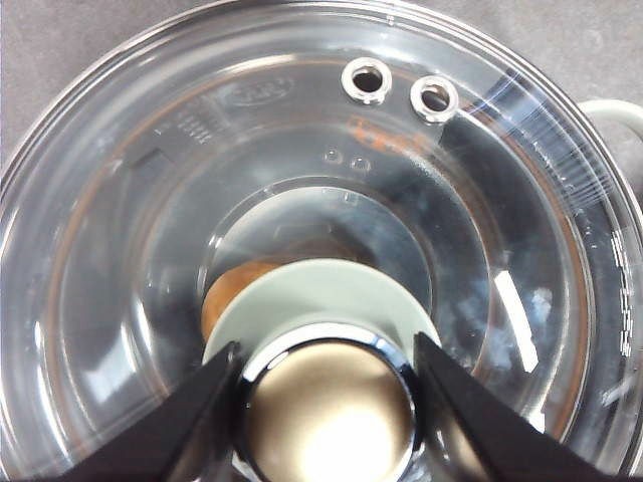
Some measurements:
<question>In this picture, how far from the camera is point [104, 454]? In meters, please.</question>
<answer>around 0.061 meters</answer>
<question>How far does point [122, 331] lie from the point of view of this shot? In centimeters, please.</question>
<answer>around 20.7 centimeters</answer>
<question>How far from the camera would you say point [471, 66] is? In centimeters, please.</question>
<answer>around 15.8 centimeters</answer>
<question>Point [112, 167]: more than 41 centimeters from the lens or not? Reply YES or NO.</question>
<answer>NO</answer>
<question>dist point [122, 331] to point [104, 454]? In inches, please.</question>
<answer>around 6.3 inches</answer>
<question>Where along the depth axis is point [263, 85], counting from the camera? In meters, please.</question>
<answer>around 0.169 meters</answer>
